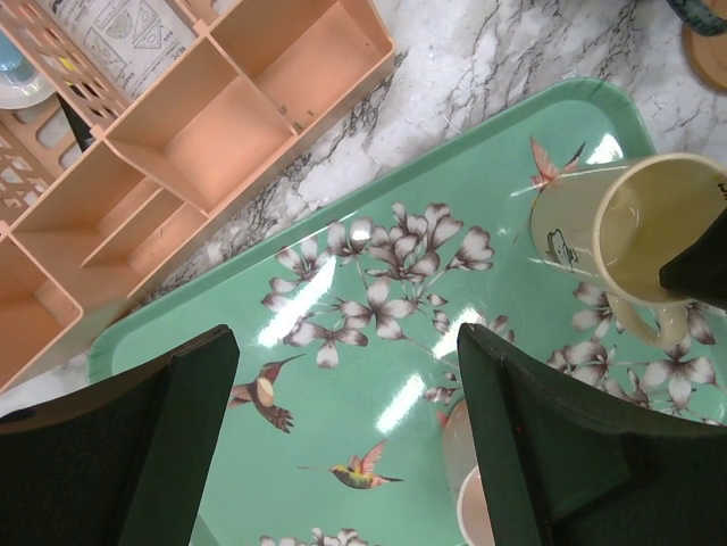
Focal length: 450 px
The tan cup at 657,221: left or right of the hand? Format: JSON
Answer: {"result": "right"}
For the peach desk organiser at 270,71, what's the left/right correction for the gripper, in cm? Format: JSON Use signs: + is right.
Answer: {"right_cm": -6.0}
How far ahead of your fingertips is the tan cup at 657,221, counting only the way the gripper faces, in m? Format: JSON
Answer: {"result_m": 0.128}
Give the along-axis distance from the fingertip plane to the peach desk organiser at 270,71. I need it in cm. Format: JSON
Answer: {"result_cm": 23.4}
